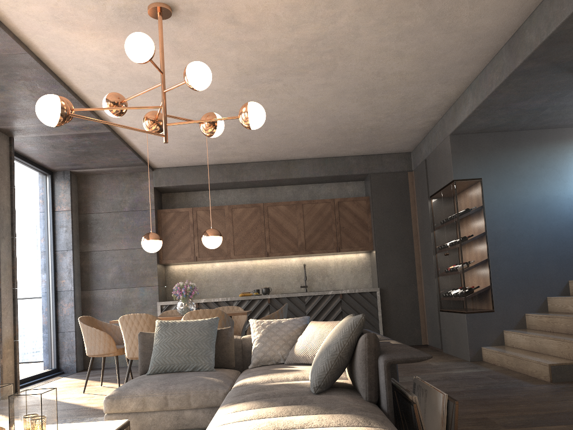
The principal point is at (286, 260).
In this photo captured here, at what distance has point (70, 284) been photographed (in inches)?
288

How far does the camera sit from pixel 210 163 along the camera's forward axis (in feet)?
25.4

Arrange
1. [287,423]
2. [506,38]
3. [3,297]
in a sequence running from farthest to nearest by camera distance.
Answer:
1. [3,297]
2. [506,38]
3. [287,423]

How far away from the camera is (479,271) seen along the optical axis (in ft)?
19.5

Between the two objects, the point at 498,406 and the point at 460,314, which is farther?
the point at 460,314

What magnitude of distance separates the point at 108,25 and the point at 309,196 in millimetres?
4845

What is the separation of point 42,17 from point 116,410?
287cm

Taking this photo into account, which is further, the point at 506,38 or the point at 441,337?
the point at 441,337

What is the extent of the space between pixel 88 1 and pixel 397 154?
534cm

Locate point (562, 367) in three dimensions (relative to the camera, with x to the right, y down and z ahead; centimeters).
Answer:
(245, 95, 438)

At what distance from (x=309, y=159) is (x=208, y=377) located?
5.01 meters

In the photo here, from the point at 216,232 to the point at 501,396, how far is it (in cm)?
336

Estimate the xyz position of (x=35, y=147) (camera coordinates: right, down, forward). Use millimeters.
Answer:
(-3202, -1438, 6304)

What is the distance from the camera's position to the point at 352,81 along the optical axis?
506 cm

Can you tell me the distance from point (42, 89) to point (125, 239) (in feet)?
10.8

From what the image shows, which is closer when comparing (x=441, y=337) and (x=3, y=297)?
(x=3, y=297)

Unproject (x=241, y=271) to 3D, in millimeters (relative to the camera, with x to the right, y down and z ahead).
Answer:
(-742, 180, 8144)

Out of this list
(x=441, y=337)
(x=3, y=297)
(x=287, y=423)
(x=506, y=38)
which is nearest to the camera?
(x=287, y=423)

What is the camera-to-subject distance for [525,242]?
597cm

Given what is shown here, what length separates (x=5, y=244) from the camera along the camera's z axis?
18.5ft

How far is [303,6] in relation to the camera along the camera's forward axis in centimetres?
370

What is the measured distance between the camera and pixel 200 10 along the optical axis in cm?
366

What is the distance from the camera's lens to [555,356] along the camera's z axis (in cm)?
475
